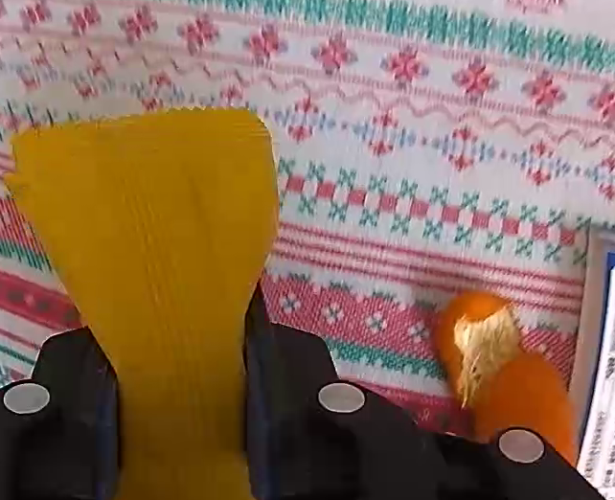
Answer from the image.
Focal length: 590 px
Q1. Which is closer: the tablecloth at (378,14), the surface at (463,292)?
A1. surface at (463,292)

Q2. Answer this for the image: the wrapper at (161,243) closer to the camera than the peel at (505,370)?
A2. yep

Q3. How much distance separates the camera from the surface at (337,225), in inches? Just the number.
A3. 8.4

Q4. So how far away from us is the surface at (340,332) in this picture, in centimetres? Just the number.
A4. 20.2

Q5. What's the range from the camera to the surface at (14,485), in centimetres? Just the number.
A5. 6.2

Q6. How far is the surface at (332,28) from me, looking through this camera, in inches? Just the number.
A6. 9.3

